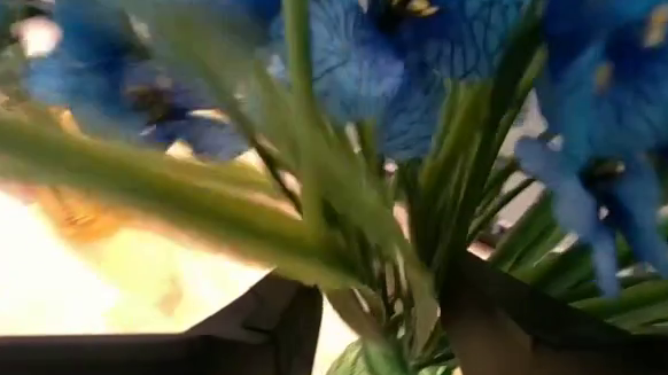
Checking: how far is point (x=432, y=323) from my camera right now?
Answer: about 3.7 in
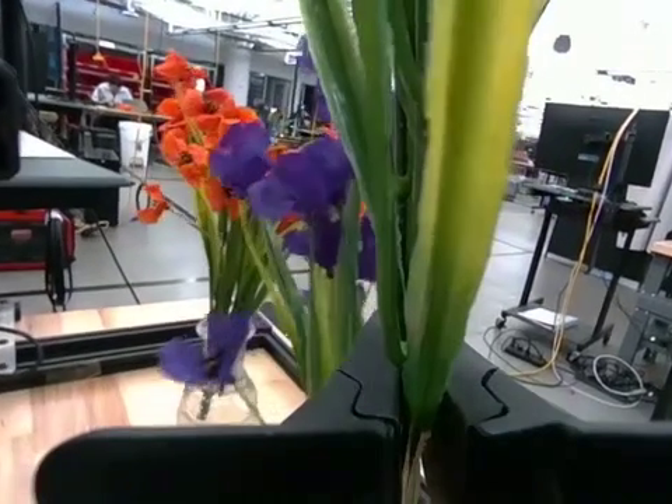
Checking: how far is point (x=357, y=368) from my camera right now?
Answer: about 2.9 in
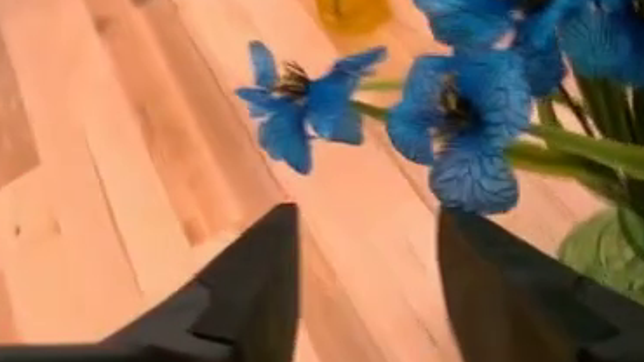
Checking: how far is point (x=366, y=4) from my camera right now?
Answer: about 17.2 in
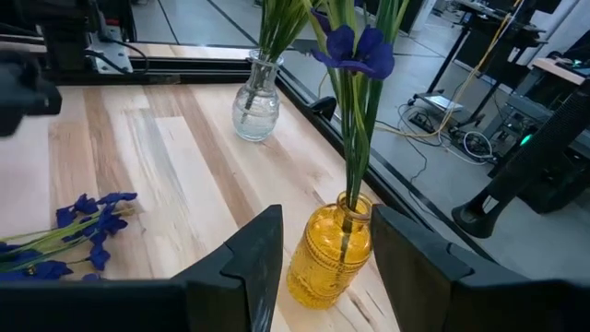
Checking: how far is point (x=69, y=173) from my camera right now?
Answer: about 13.7 in
